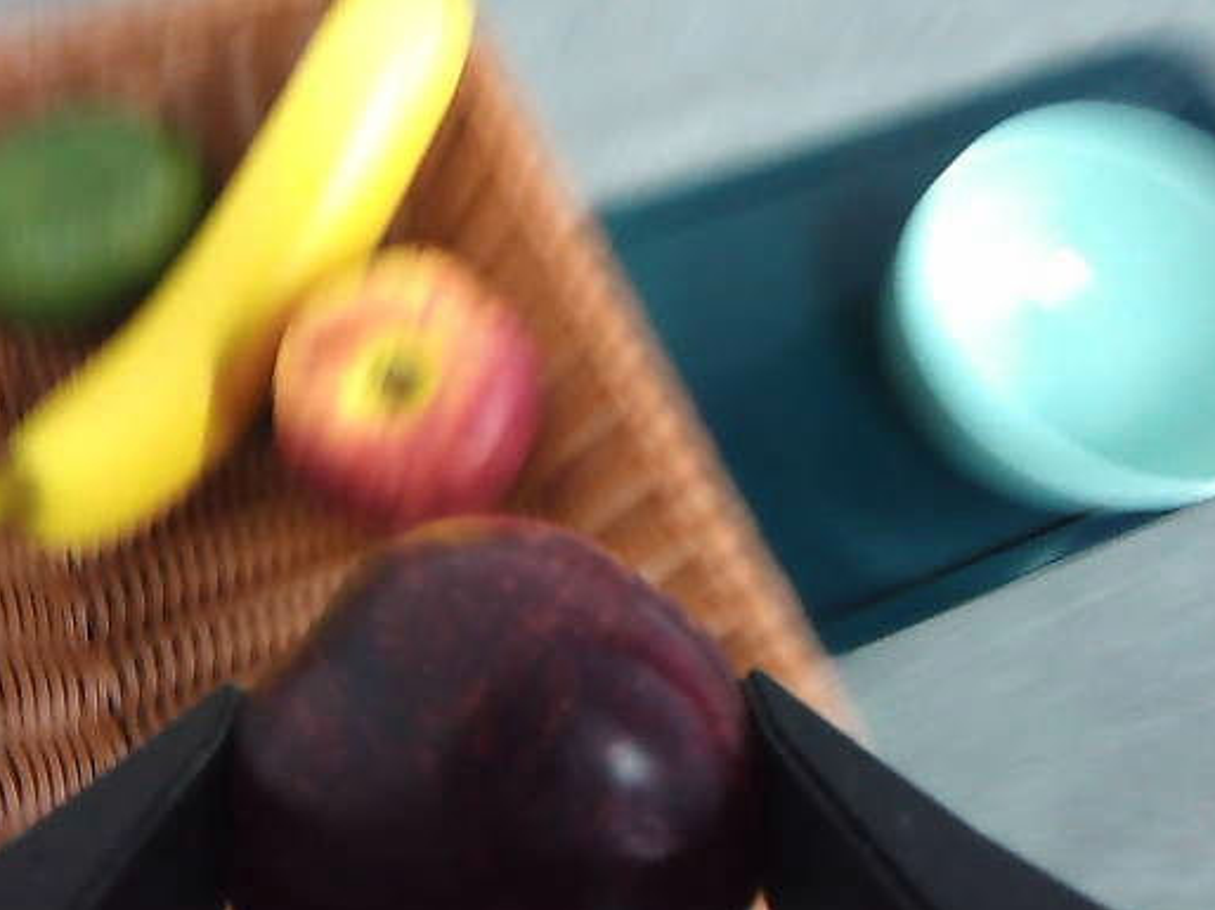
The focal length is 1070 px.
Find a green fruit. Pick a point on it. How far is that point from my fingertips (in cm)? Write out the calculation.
Where the fingertips would meet: at (506, 710), depth ≈ 12.3 cm
Green fruit: at (55, 216), depth ≈ 28.5 cm
Ahead = object depth − fingertip depth = 28.5 − 12.3 = 16.2 cm
Right of the fingertips ≈ -11.8 cm
Down from the fingertips ≈ -9.2 cm
Straight-line distance = √(ahead² + right² + down²) = √(16.2² + (-11.8)² + (-9.2)²) = 22.1 cm
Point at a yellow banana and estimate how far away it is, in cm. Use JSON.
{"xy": [235, 289], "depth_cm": 28.8}
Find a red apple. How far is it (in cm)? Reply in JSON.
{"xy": [410, 381], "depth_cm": 26.2}
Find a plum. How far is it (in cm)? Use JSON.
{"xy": [492, 774], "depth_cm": 9.6}
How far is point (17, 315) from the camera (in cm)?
29.4
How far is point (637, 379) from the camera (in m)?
0.281
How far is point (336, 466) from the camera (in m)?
0.261
